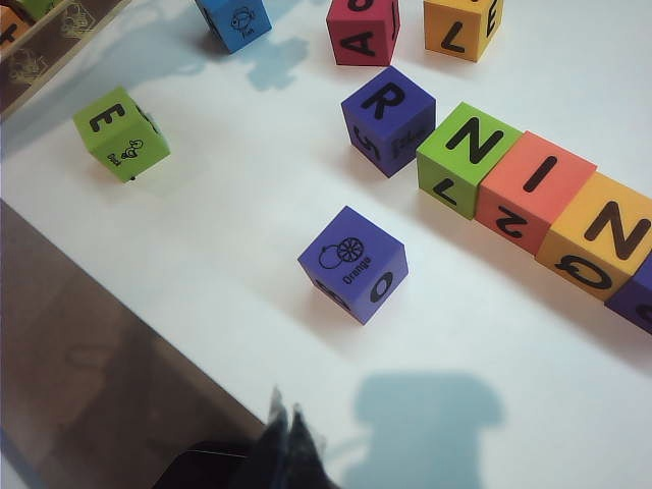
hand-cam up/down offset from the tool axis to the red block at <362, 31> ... 1.1 inches up
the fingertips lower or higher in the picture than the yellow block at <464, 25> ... lower
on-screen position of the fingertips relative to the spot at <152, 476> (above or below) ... above
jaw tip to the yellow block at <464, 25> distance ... 15.0 inches
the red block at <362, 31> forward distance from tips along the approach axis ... 14.8 inches
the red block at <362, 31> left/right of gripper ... right
